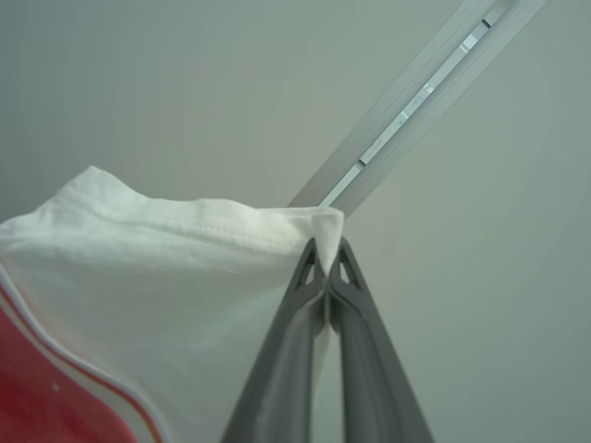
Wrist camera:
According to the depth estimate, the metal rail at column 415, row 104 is 0.46 m from the camera.
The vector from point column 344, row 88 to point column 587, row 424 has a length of 0.71 m.
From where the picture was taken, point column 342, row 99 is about 0.46 m away.
